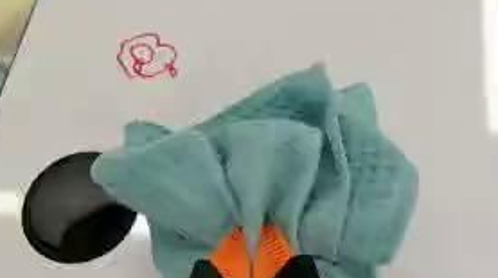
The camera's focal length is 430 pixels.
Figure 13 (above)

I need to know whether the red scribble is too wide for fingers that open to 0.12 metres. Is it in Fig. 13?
no
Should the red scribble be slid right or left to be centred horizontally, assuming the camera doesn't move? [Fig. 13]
right
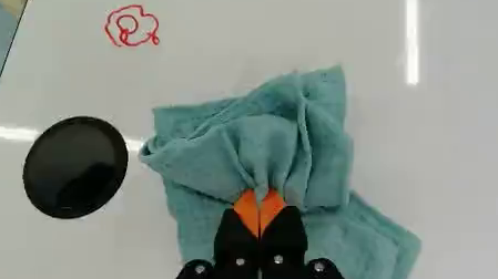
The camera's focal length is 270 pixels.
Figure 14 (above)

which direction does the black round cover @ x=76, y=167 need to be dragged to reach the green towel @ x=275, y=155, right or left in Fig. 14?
right
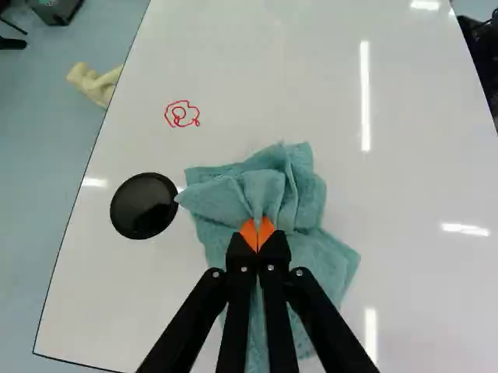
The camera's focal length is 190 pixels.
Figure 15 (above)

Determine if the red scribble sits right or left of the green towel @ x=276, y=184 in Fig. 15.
left
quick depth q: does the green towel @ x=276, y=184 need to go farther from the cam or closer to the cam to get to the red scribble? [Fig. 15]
farther
